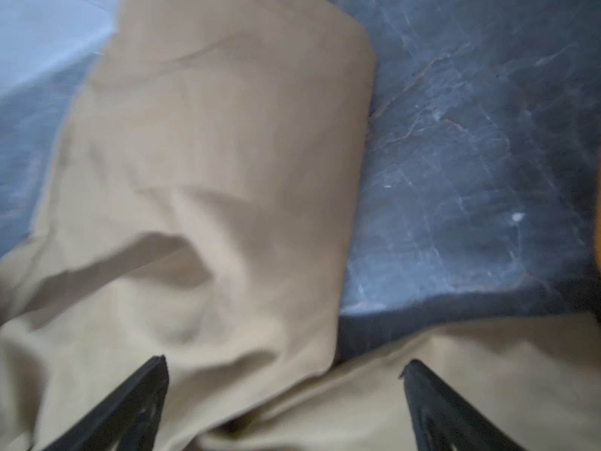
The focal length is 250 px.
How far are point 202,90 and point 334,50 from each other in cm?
8.8

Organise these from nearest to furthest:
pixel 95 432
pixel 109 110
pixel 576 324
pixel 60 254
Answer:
pixel 95 432 < pixel 576 324 < pixel 109 110 < pixel 60 254

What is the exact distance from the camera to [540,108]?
118mm

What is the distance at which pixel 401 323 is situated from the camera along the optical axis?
0.141 metres

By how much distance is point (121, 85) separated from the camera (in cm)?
19.7

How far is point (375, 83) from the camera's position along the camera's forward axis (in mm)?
139

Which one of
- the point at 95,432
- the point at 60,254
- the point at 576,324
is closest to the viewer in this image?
the point at 95,432

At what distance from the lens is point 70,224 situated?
229 millimetres

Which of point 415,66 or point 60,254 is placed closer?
point 415,66

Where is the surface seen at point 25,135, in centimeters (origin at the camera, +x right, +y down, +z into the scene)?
(-28.7, -8.8, 24.9)

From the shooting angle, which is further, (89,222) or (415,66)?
(89,222)

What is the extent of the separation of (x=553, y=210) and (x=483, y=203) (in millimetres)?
26

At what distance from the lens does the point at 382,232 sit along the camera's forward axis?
0.464 ft

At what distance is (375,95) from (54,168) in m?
0.297

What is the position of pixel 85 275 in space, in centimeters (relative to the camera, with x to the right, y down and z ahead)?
(-19.9, 4.3, 22.4)

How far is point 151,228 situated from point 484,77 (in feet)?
0.733

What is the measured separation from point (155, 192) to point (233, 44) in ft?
0.364

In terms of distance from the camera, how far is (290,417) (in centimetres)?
14.5

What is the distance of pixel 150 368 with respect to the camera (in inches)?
3.21

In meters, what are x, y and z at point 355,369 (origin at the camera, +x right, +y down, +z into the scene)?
(0.029, 0.073, 0.138)

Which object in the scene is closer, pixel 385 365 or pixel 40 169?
pixel 385 365

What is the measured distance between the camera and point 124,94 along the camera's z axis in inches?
7.73

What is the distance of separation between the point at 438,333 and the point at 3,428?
331 millimetres
